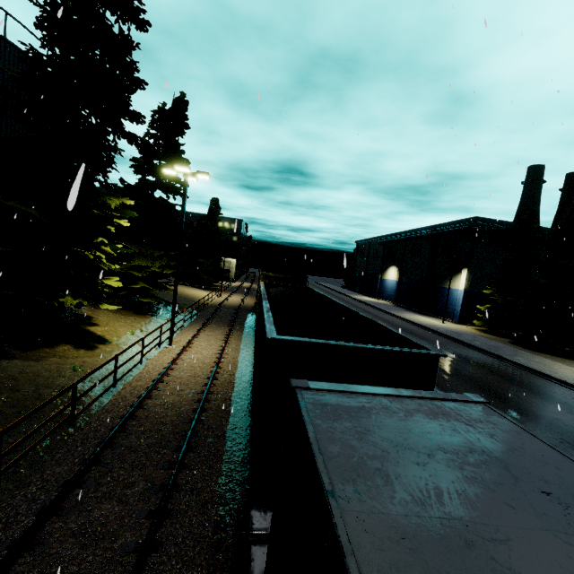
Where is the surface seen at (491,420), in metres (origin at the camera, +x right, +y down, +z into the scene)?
(2.25, 1.47, 3.17)

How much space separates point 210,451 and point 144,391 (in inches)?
171

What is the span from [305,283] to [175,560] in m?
14.7

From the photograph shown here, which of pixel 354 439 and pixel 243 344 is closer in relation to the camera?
pixel 354 439

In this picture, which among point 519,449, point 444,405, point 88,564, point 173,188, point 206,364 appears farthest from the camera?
point 173,188

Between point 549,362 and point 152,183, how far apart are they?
1396 inches

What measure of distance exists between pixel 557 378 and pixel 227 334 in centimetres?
2333

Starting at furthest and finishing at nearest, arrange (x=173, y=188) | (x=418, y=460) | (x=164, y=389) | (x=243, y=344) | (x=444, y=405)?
(x=173, y=188)
(x=243, y=344)
(x=164, y=389)
(x=444, y=405)
(x=418, y=460)

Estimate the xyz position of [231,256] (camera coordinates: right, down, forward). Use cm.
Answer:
(-1384, -754, 7200)

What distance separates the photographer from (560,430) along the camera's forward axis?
1278cm

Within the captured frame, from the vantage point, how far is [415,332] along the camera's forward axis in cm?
3259

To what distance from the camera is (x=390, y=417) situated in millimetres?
2938

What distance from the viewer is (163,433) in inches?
340

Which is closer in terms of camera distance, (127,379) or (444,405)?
(444,405)

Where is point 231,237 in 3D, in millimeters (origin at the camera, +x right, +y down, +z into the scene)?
(-13753, -12412, 71562)

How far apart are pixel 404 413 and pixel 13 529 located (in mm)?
7451

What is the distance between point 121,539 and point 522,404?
60.3ft

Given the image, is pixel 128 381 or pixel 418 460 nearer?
pixel 418 460

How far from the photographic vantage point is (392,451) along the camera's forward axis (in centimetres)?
237

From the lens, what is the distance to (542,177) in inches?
1945

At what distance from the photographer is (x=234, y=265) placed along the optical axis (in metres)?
64.1

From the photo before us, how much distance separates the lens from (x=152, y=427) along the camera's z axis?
8883 millimetres

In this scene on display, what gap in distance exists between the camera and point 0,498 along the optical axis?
6062mm
